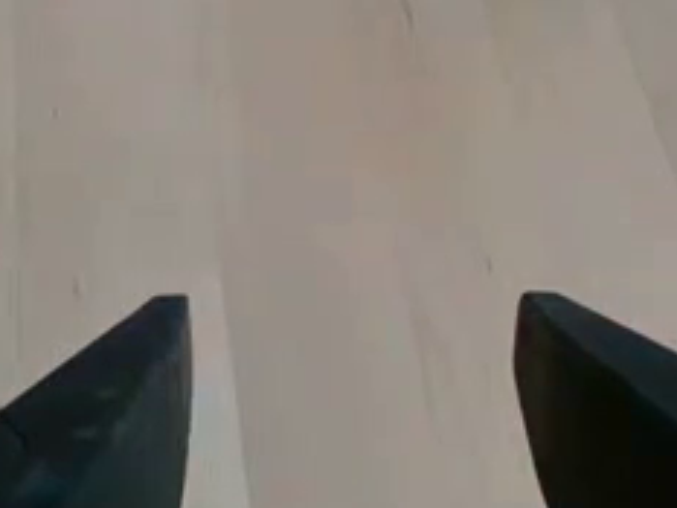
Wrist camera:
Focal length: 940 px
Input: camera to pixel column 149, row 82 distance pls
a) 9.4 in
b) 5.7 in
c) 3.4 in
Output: a
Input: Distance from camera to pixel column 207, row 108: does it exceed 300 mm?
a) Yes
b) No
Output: b
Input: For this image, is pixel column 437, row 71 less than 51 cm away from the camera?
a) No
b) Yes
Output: b
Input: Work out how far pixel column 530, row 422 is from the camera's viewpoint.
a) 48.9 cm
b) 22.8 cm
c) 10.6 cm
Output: c
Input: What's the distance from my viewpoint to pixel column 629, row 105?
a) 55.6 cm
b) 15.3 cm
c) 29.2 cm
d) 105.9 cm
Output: c
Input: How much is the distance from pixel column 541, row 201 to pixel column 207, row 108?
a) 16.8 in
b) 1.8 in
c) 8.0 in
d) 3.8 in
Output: d
